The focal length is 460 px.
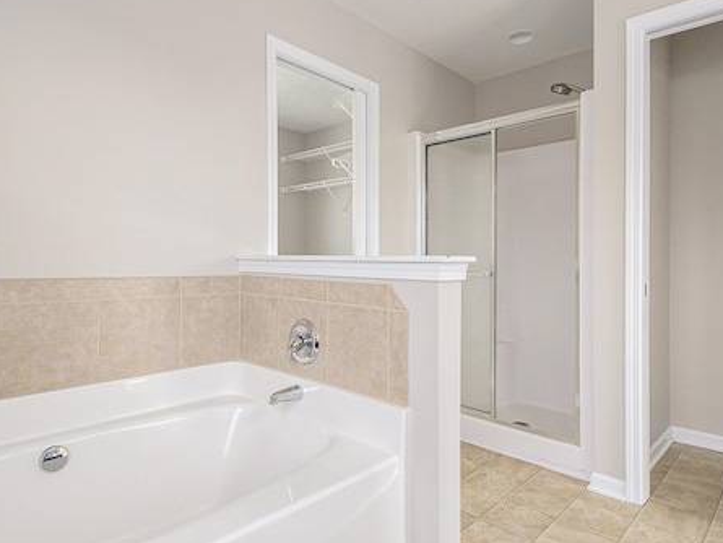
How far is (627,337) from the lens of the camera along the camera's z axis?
1.96m

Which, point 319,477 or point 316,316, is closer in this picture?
point 319,477

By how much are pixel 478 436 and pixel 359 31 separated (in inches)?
98.8

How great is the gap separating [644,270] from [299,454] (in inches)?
64.9

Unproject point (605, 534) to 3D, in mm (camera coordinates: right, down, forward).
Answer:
(960, 1030, 1744)

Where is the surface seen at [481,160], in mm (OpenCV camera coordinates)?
(764, -700, 2842)

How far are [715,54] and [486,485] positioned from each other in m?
2.71

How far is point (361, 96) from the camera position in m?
2.84

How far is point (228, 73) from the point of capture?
2.08m

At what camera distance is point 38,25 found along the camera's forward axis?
5.19ft

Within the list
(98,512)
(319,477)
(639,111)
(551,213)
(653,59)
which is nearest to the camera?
(319,477)

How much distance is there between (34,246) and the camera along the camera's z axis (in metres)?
1.58

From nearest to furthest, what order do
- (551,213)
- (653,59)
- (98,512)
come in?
(98,512), (653,59), (551,213)

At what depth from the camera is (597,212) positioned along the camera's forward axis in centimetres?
210

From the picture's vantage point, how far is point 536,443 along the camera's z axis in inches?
94.3

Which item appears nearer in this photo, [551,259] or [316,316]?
[316,316]

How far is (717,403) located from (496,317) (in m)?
1.32

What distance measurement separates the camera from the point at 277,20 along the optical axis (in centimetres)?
228

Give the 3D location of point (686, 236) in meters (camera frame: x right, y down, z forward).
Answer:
(1.94, -0.21, 2.63)

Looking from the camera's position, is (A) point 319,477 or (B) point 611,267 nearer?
(A) point 319,477

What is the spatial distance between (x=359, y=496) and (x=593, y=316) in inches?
57.9

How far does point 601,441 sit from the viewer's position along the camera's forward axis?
2.08 m

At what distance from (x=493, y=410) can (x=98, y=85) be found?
253cm
